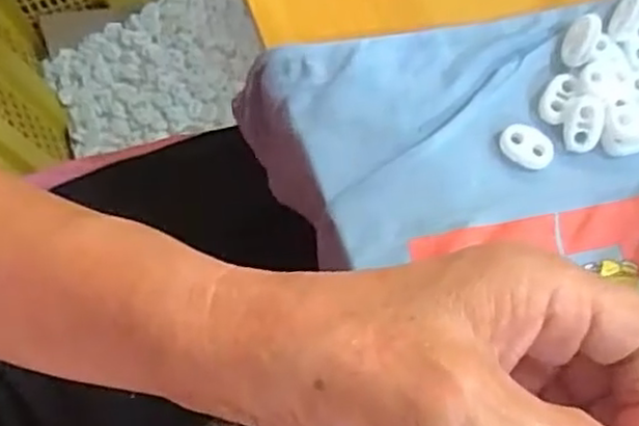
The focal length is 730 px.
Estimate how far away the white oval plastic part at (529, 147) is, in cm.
30.2
